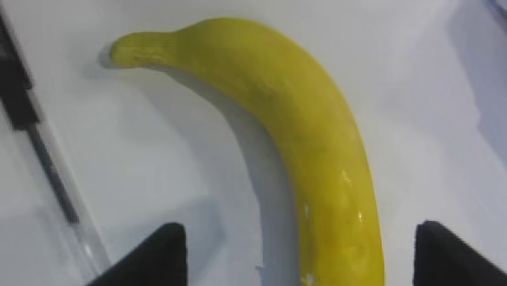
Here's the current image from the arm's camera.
What planar move lines the claw up with the banana @ (239, 56), no forward motion? [mm] 26 mm to the left, then 36 mm up
After a 150 mm push forward along its pointing axis, is the end effector still shy of the banana @ (239, 56)? nope
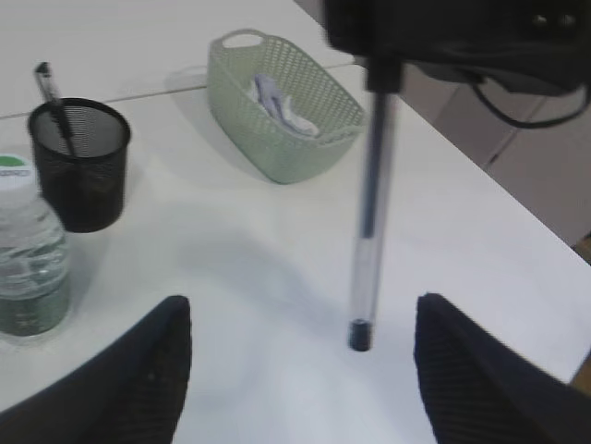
After a 120 mm push forward along its pointing axis, is the end effector still shy of the bottle @ (33, 244)? yep
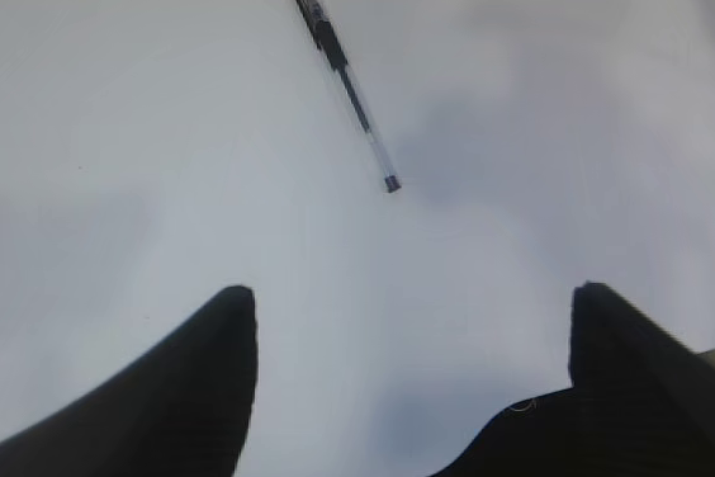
After a 400 mm push forward along its pointing axis, is the end effector still shy of the pen @ (311, 10)? nope
